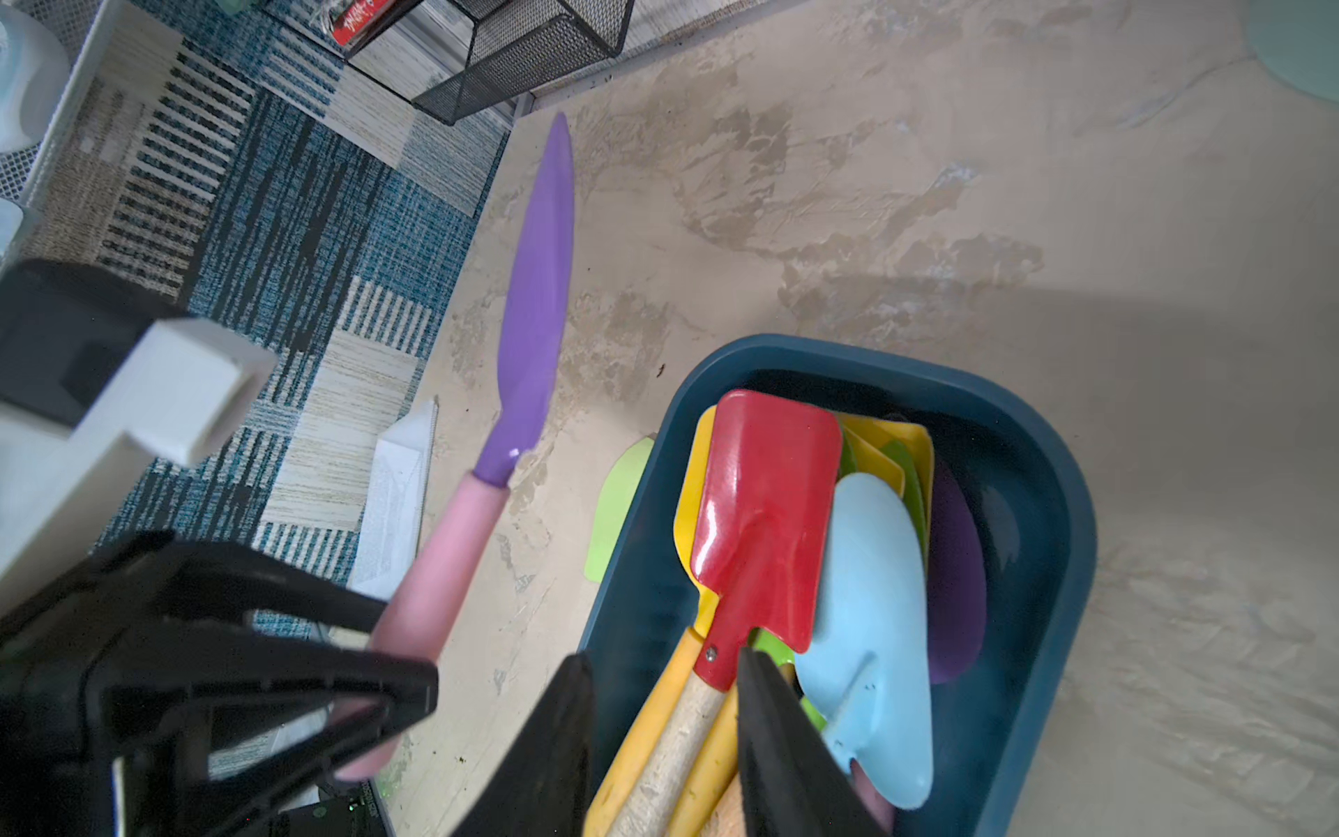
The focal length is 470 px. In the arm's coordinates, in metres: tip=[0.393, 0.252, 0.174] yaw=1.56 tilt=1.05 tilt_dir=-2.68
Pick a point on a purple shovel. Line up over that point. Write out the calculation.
Purple shovel: at (420, 614)
Spot straight below the gripper: (846, 667)
Offset right in the picture ~ -0.100 m
Offset up in the picture ~ 0.013 m
Picture right, in the arm's axes = (cos(yaw), sin(yaw)) = (cos(1.56), sin(1.56)) = (0.011, 1.000)
Picture up, in the arm's axes = (-sin(yaw), cos(yaw)) = (-1.000, 0.011)
Move = offset right * picture right + offset up * picture up = -0.100 * (0.011, 1.000) + 0.013 * (-1.000, 0.011) = (-0.014, -0.100) m
Target = tip + move = (0.393, 0.252) + (-0.014, -0.100) = (0.379, 0.152) m
Distance to move = sqrt((-0.014)**2 + (-0.100)**2) = 0.101 m
Already lined up (within 0.02 m)? 0.101 >= 0.02, so no
